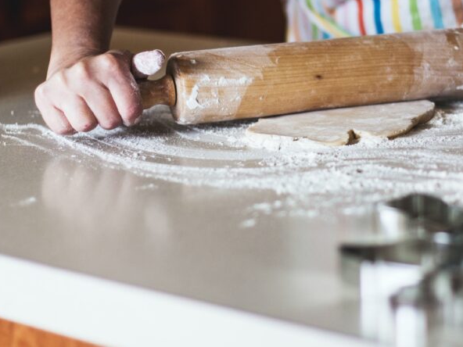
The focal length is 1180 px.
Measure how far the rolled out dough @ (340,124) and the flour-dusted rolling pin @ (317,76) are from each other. Roughly 5.5 cm.
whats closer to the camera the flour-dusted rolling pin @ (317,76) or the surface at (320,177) The surface at (320,177), I think.
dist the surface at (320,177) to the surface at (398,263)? Looks like 17.1 cm.
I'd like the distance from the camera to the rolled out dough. Depth: 99.0 cm.
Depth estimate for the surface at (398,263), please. It's about 72.1 cm away.
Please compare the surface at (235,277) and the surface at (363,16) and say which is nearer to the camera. The surface at (235,277) is closer to the camera.
